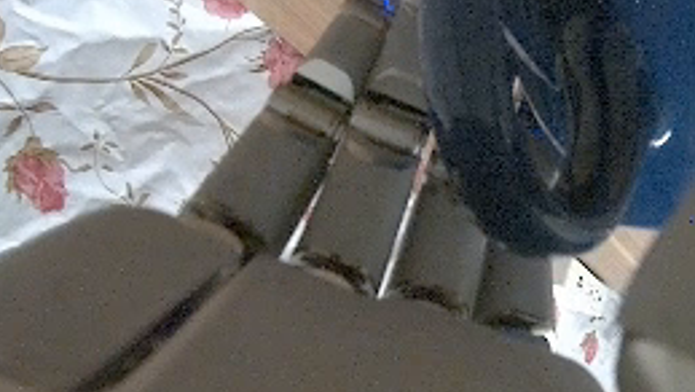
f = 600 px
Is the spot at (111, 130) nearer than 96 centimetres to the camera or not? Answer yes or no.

yes

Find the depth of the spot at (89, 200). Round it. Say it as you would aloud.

forty-five centimetres

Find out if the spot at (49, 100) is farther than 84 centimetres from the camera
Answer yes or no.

no

